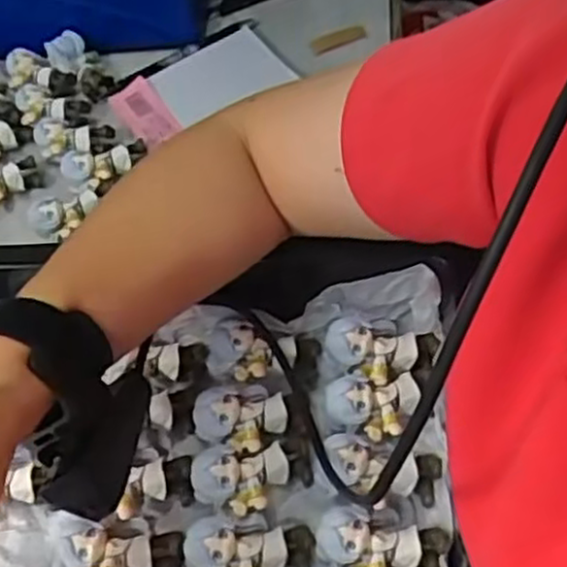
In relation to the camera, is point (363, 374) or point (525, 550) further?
point (363, 374)

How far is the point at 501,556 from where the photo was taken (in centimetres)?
27.4

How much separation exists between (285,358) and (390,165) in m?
0.15

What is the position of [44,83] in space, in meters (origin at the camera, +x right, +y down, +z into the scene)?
(-0.171, -0.143, 0.542)

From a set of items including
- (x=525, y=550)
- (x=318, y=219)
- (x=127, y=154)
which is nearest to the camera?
(x=525, y=550)

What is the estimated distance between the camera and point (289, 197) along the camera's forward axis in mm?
373

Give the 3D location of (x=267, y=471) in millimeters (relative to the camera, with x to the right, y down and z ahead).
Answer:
(-8, 96, 385)

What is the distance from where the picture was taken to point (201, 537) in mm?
360

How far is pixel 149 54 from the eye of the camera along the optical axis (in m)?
0.55

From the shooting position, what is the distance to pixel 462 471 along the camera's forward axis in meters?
0.30

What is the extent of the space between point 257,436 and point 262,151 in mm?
145

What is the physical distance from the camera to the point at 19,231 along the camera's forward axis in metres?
0.52

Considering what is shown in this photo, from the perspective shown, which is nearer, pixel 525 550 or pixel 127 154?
pixel 525 550

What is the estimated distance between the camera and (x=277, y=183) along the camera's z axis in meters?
0.37

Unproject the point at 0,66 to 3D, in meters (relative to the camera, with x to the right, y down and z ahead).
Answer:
(-0.202, -0.154, 0.542)

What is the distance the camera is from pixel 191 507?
39.0 centimetres

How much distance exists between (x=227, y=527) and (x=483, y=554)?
133 millimetres

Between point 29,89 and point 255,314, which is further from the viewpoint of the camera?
point 29,89

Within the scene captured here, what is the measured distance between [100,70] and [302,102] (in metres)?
0.23

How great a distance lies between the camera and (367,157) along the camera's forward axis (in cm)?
31.6

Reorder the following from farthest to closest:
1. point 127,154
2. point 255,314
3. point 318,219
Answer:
point 127,154, point 255,314, point 318,219

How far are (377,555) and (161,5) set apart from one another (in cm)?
39.1

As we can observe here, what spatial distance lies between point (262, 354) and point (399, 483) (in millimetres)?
100
